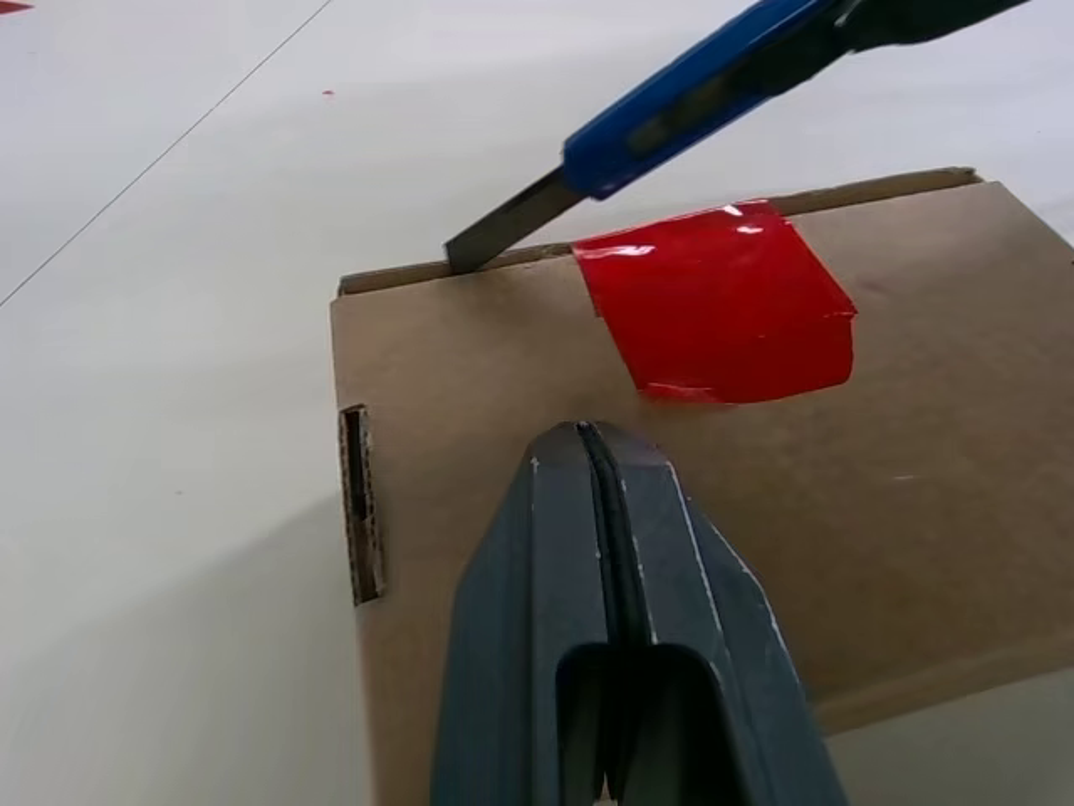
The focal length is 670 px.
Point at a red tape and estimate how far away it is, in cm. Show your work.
Location: (717, 303)
Opposite edges: (612, 335), (836, 282)
Size in the image = √((836 − 612)² + (335 − 282)²) = 230 px
Real size ≈ 4.6 cm
Distance from the camera = focal length × real size ÷ size in the image = 670 × 4.6 ÷ 230 = 13.4 cm
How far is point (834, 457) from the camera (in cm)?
10.4
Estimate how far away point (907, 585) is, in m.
0.090
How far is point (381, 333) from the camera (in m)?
0.127
